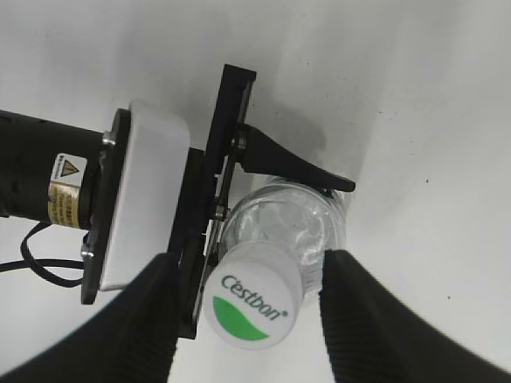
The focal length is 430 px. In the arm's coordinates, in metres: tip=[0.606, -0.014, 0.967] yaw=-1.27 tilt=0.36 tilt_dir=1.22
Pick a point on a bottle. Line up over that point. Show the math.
Bottle: at (278, 231)
Spot straight below the gripper: (262, 268)
Gap right in the image ≈ -0.009 m (measured in the arm's xy plane; from this camera angle, the point appears right of the landing spot)
Gap up in the image ≈ -0.009 m (measured in the arm's xy plane; from this camera angle, the point appears above the landing spot)
Image right, in the arm's axes = (cos(yaw), sin(yaw)) = (cos(-1.27), sin(-1.27)) = (0.296, -0.955)
Image up, in the arm's axes = (-sin(yaw), cos(yaw)) = (0.955, 0.296)
Move = gap right × image right + gap up × image up = -0.009 × (0.296, -0.955) + (-0.009) × (0.955, 0.296) = (-0.011, 0.006) m
New position = tip + move = (0.606, -0.014) + (-0.011, 0.006) = (0.595, -0.008) m
Length of the move = √((-0.011)² + 0.006²) = 0.013 m
Lined up already (within 0.02 m)? 0.013 < 0.02, so yes
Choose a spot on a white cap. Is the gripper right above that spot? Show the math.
White cap: at (252, 292)
Spot straight below the gripper: (262, 268)
Gap right in the image ≈ -0.002 m
Gap up in the image ≈ -0.008 m
Image right, in the arm's axes = (cos(yaw), sin(yaw)) = (cos(-1.27), sin(-1.27)) = (0.296, -0.955)
Image up, in the arm's axes = (-sin(yaw), cos(yaw)) = (0.955, 0.296)
Move = gap right × image right + gap up × image up = -0.002 × (0.296, -0.955) + (-0.008) × (0.955, 0.296) = (-0.008, 0.000) m
New position = tip + move = (0.606, -0.014) + (-0.008, 0.000) = (0.598, -0.014) m
Length of the move = √((-0.008)² + 0.000²) = 0.008 m
Lined up (within 0.02 m)? 0.008 < 0.02, so yes
